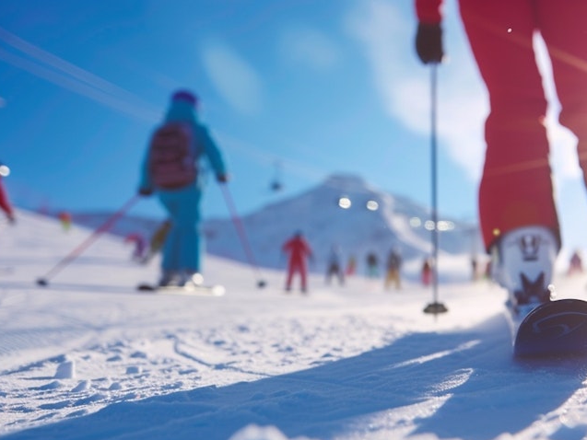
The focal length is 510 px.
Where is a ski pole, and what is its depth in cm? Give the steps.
Position in the image: (435, 303)
Edges: (433, 64), (435, 317)
Apparent size = √((435 − 433)² + (317 − 64)²) = 253 px
True size ≈ 103.1 cm
Depth = focal length × true size ÷ apparent size = 510 × 103.1 ÷ 253 = 207.8 cm
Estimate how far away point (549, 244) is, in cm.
137.0
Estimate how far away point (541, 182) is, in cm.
141.0
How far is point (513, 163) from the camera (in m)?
1.423
